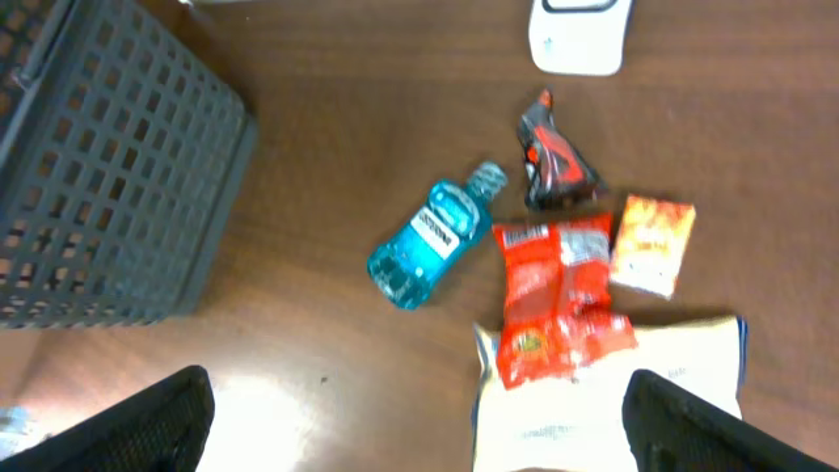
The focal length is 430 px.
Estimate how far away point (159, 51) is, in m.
0.486
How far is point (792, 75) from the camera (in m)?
0.372
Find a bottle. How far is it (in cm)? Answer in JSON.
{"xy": [409, 262], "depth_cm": 44.1}
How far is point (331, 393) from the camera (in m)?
0.477
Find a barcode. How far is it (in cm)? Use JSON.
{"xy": [519, 236], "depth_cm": 40.4}
